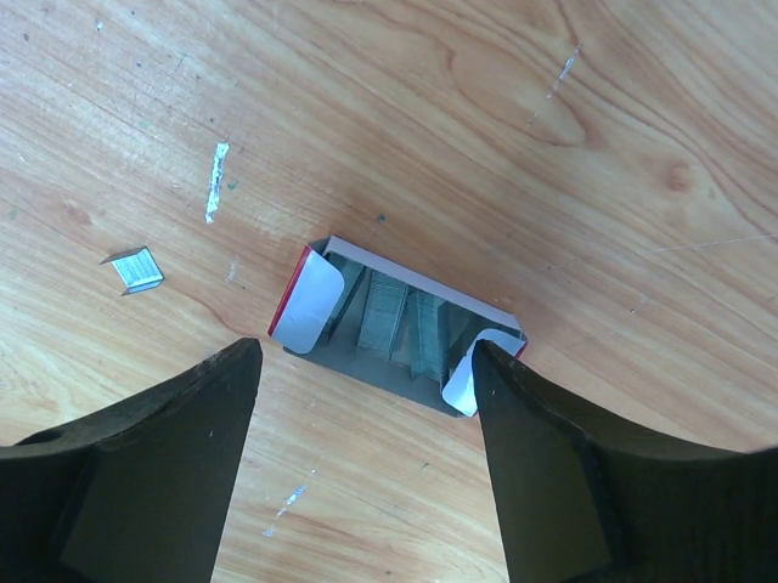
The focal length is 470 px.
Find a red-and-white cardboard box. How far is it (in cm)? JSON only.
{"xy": [317, 284], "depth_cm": 13.4}
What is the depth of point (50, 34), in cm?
12.4
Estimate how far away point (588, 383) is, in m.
0.175
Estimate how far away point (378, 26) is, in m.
0.121
